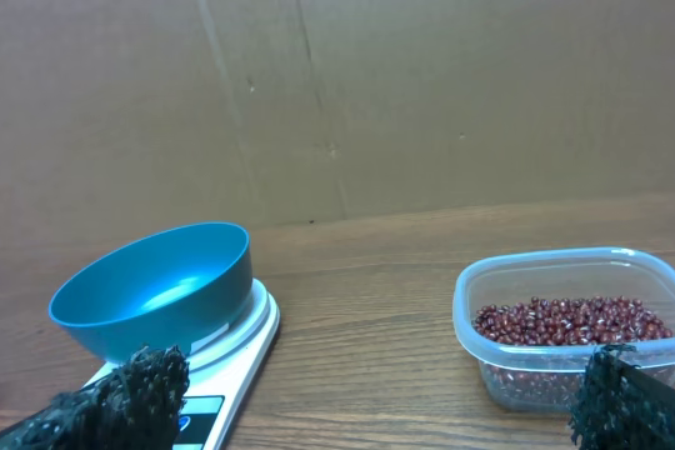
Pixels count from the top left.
Question: Suppose you stand behind the camera facing the same way. Which shoulder, right or left, is the white scale near (229, 354) farther from?
Answer: Right.

Question: To move the white scale near (229, 354) closer to the middle of the picture, which way would it have to go, left or right?
Answer: Right.

